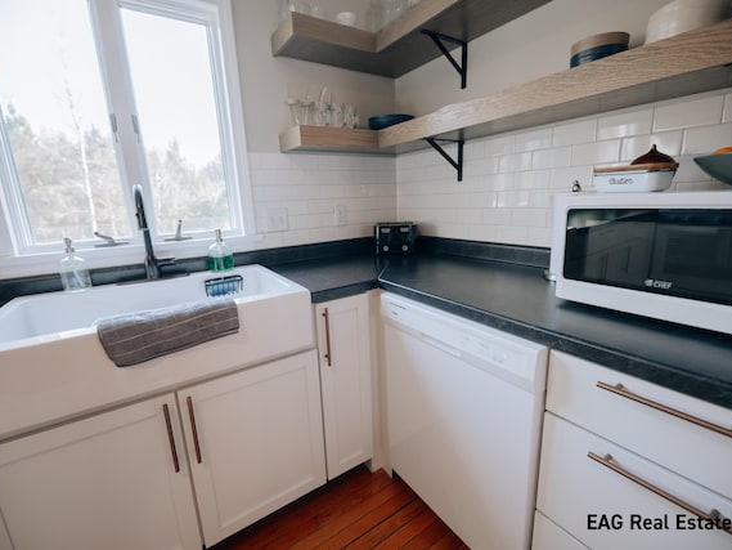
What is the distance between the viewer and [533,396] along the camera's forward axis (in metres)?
0.84

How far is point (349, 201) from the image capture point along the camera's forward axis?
190cm

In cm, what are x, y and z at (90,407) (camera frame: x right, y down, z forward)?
(-73, 35, 87)

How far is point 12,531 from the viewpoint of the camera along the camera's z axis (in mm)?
848

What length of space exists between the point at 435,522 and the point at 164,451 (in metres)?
1.04

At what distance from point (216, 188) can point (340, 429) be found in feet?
4.09

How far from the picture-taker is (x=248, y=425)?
1.15 m

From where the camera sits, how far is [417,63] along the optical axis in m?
1.73

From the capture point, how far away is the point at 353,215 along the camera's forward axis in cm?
192

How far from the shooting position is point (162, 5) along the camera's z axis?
1.38 meters

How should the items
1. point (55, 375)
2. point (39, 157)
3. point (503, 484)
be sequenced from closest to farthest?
point (55, 375)
point (503, 484)
point (39, 157)

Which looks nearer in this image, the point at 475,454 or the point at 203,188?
the point at 475,454

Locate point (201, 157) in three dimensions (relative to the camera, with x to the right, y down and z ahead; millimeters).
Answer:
(-775, -550, 1551)

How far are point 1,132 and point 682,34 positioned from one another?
205 centimetres

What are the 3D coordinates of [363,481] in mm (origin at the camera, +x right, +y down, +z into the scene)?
(-14, 940, 1524)

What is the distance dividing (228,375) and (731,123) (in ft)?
5.31

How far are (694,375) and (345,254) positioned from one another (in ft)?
5.00

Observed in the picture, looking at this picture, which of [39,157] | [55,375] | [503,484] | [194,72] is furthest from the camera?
[194,72]

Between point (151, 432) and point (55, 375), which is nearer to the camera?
point (55, 375)

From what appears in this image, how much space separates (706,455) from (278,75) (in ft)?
6.36

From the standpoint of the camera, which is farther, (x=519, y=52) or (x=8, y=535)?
(x=519, y=52)

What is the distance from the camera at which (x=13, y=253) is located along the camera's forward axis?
1.21 metres

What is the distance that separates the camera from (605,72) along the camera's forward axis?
0.85 m
